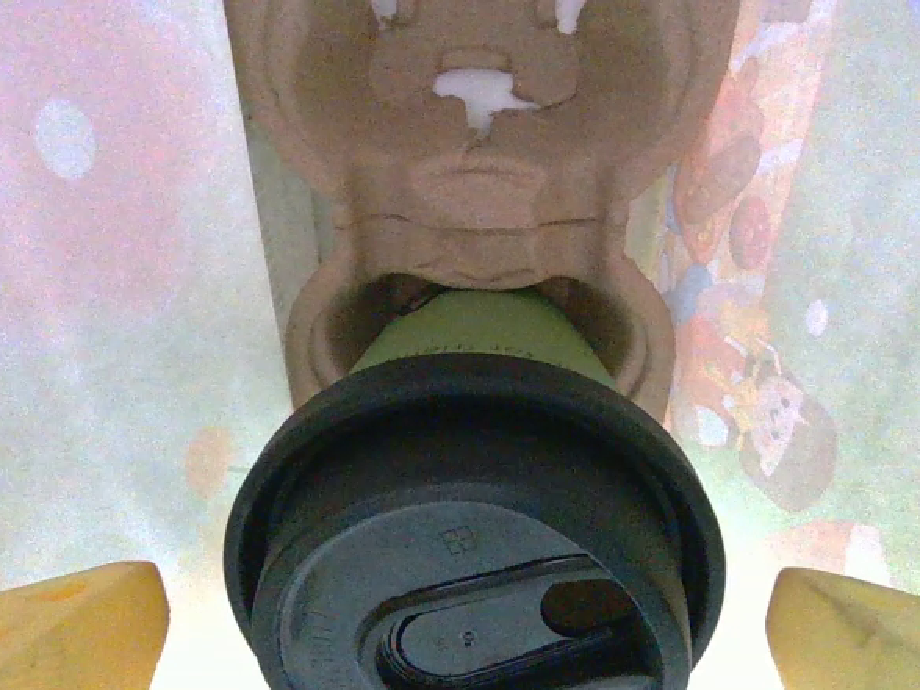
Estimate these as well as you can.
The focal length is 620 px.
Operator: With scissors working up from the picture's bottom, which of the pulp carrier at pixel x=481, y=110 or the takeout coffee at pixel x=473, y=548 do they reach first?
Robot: the takeout coffee
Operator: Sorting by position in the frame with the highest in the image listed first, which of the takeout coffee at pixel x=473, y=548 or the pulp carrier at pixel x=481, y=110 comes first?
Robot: the pulp carrier
